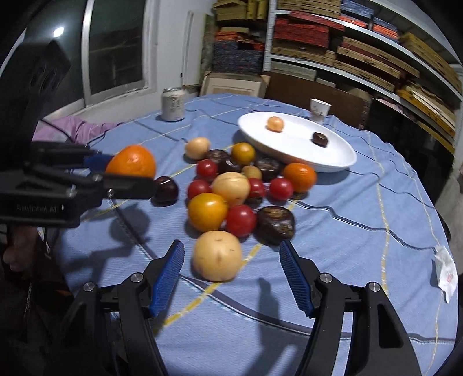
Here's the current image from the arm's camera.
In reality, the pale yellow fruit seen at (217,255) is 3.8cm wide.
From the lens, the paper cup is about 50.4cm away.
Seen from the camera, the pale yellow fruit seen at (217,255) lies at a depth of 12.7cm.
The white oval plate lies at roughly 34.1cm from the camera.
